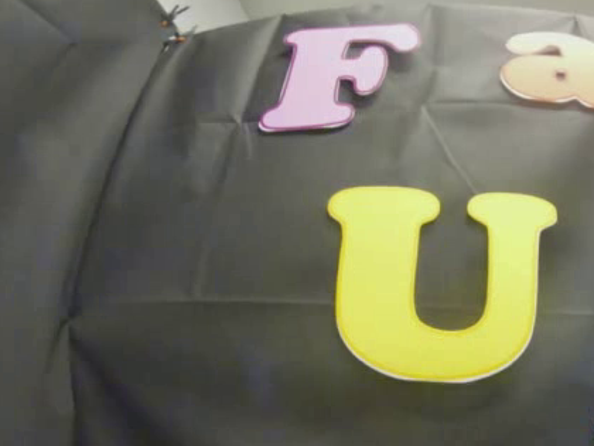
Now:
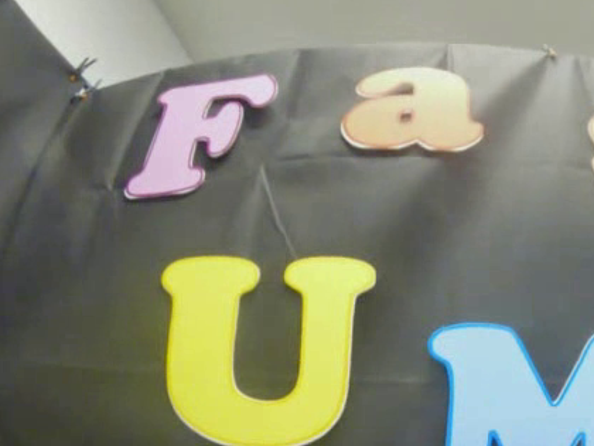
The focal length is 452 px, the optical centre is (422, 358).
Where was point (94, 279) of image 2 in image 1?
[229, 210]
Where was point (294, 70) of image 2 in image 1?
[431, 23]
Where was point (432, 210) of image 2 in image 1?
[593, 160]
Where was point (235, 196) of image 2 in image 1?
[397, 132]
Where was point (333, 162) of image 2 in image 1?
[496, 108]
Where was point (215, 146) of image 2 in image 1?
[363, 85]
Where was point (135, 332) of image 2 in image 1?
[285, 264]
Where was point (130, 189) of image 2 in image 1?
[266, 122]
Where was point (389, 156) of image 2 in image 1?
[550, 108]
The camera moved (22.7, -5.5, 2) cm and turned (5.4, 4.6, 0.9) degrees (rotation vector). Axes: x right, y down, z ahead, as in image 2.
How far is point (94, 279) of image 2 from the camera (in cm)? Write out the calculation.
In image 1: (229, 210)
Lens distortion: too large to triangulate
Depth ≈ 69.3 cm
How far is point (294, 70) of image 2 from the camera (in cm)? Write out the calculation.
In image 1: (431, 23)
Lens distortion: too large to triangulate
Depth ≈ 79.7 cm
